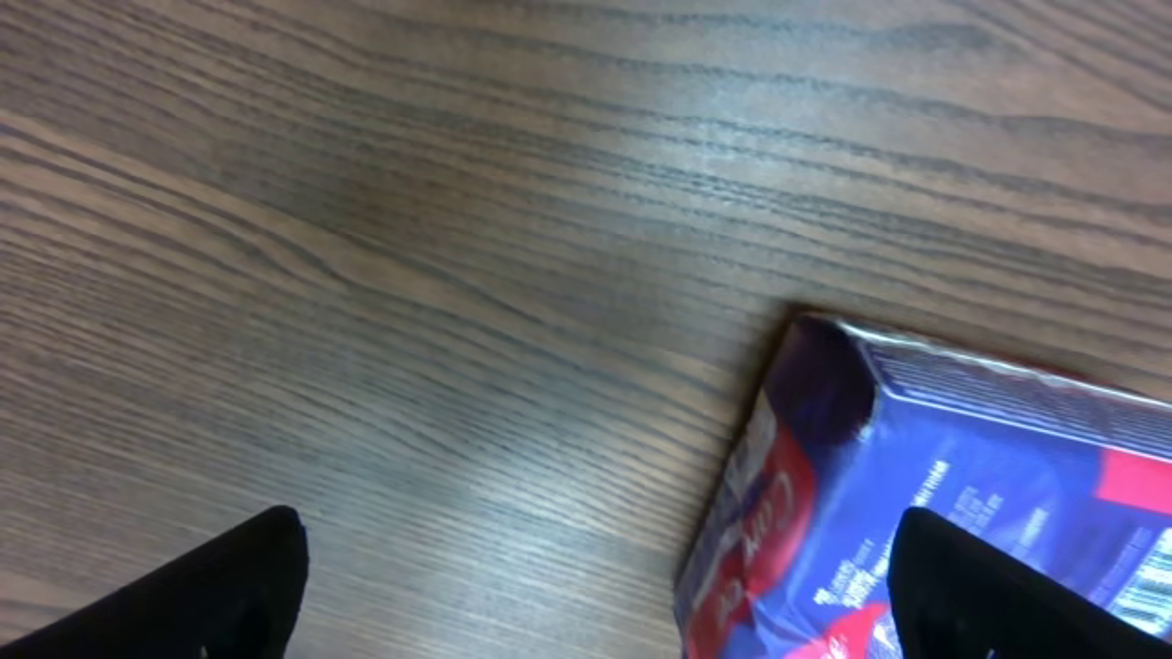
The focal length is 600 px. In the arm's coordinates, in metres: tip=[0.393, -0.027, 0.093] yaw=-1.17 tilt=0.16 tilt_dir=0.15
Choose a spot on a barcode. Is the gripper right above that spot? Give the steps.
Barcode: at (1141, 606)
Where the gripper would land: (573, 343)
Offset right in the image ≈ 0.149 m
Offset up in the image ≈ -0.054 m
Image right, in the arm's axes = (cos(yaw), sin(yaw)) = (cos(-1.17), sin(-1.17)) = (0.390, -0.921)
Image up, in the arm's axes = (-sin(yaw), cos(yaw)) = (0.921, 0.390)
Move = offset right × image right + offset up × image up = 0.149 × (0.390, -0.921) + (-0.054) × (0.921, 0.390) = (0.008, -0.158) m
Goal = tip + move = (0.393, -0.027) + (0.008, -0.158) = (0.401, -0.185) m
Distance to move = √(0.008² + (-0.158)²) = 0.158 m
Lined up (within 0.02 m)? 0.158 ≥ 0.02, so no
